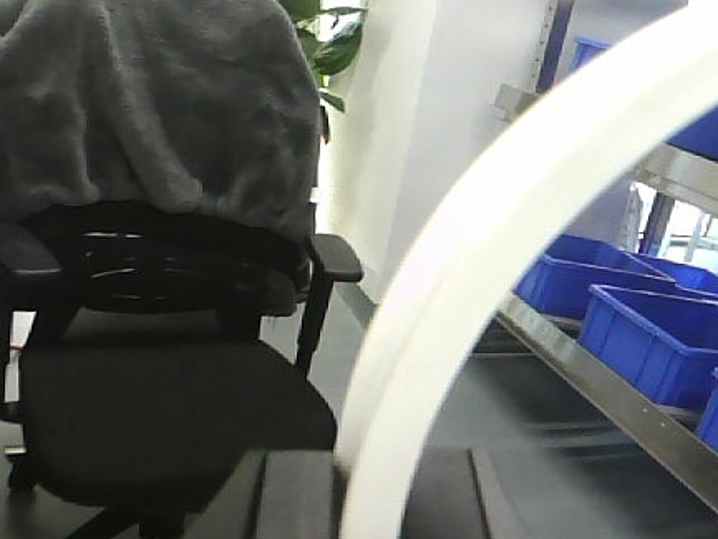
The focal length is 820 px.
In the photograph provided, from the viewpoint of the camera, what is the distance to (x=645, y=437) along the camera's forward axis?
173.4 centimetres

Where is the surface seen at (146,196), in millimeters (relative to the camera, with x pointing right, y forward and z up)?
(-385, 1487, 133)

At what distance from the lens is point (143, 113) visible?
1.44 m

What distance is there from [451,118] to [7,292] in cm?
140.3

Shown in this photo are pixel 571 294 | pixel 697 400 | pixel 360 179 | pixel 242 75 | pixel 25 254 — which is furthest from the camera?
pixel 360 179

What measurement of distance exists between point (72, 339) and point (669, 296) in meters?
1.41

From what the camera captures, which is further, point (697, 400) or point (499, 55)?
point (499, 55)

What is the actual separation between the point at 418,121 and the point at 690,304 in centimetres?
86.9

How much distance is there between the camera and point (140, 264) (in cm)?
152.1

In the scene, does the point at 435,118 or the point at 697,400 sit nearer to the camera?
the point at 697,400

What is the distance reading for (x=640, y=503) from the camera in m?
2.04

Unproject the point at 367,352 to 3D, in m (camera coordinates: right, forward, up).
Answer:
(0.001, 0.095, -0.010)

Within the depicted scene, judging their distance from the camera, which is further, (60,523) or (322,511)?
(60,523)

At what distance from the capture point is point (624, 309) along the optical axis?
6.076 ft

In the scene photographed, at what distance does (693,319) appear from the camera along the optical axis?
2078 mm

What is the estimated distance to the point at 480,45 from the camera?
2.27m

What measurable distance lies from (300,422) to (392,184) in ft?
3.92

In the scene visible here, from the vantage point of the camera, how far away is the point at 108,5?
4.556ft

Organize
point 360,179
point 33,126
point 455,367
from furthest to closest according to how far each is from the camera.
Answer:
point 360,179, point 33,126, point 455,367

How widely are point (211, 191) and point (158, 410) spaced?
436 mm

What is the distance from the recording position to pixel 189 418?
132.1cm

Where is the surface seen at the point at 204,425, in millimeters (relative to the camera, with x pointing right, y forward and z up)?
(-247, 1313, -251)

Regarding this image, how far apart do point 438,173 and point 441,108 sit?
0.19m
